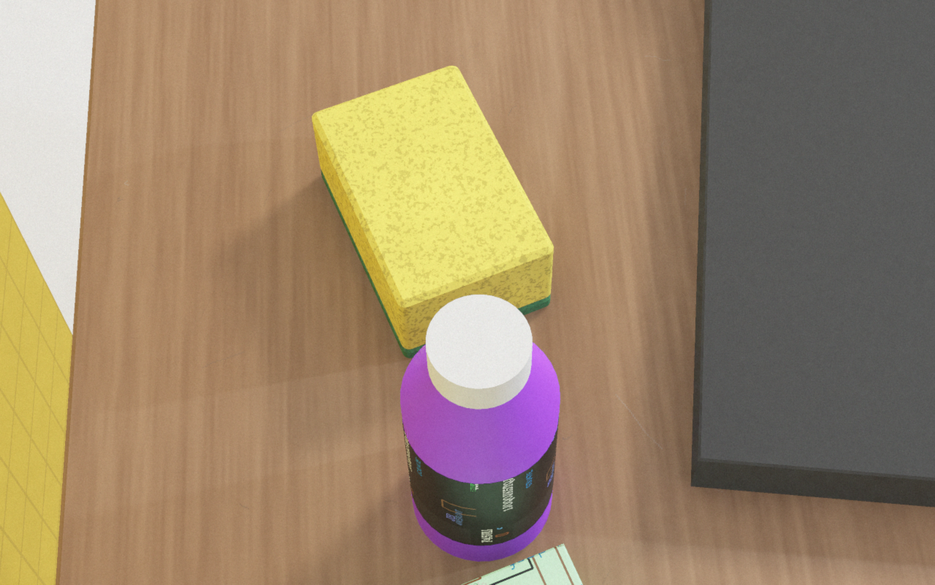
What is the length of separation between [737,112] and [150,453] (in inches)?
9.85

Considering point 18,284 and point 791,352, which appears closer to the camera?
point 791,352

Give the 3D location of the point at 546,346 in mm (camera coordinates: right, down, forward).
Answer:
(29, 20, 555)

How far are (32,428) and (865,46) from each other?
2.040ft

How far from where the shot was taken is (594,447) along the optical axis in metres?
0.54

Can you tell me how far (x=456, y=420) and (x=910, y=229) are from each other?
0.673 feet

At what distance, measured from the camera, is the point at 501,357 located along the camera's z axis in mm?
426

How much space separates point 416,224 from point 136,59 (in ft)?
0.54

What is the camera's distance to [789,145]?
0.57m

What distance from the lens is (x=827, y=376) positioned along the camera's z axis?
52.0 centimetres

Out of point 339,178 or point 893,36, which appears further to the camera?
point 893,36

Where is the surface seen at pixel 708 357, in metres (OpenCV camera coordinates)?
(0.083, 0.022, 0.524)

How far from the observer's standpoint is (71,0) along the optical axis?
1.51 meters

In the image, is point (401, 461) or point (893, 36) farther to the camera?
point (893, 36)

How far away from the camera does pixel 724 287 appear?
0.54 m

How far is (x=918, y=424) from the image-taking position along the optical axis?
51.0 cm

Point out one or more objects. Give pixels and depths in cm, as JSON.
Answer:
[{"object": "sponge", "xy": [431, 202], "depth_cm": 53.9}]

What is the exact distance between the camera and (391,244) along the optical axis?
1.739 ft
